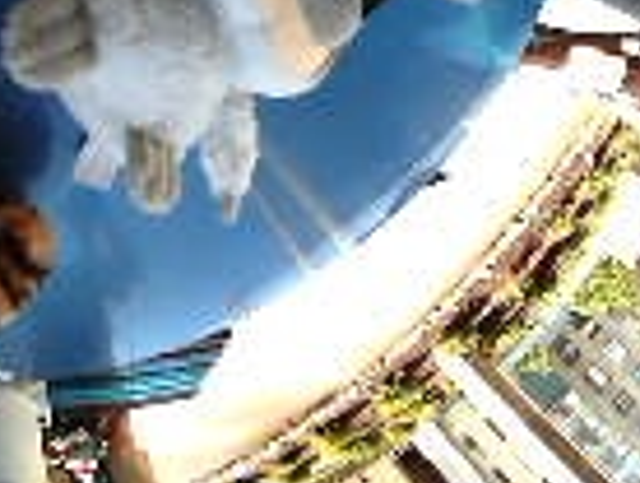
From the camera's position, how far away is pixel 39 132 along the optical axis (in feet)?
0.414

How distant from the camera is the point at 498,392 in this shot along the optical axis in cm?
500.1

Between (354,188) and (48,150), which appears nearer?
(48,150)

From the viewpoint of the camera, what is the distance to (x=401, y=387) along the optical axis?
5141mm

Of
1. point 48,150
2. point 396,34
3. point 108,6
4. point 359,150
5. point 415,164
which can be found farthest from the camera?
point 415,164

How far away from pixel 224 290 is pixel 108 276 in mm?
102

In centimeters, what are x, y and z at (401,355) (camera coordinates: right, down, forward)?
(109.1, 154.3, 485.3)

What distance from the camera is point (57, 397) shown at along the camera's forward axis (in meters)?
0.376

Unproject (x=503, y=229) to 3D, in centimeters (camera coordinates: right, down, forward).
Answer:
(238.8, -2.8, 449.7)

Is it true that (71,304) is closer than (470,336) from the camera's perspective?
Yes

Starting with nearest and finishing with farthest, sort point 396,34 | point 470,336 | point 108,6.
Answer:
point 108,6, point 396,34, point 470,336

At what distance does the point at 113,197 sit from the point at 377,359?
500.4 centimetres

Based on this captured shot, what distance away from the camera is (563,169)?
14.941ft

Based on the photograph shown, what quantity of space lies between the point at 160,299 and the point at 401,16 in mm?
271

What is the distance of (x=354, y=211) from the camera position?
32.6cm

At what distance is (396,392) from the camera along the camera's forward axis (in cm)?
513.2

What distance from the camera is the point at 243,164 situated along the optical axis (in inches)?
5.50

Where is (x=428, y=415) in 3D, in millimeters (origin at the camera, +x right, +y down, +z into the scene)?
(1744, 2809, 5498)

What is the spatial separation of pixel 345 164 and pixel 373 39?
99 millimetres

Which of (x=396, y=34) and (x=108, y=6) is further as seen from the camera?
(x=396, y=34)

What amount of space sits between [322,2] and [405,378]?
5.632 meters

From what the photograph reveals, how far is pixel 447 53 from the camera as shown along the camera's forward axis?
10.10 inches

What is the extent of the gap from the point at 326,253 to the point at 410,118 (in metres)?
0.147
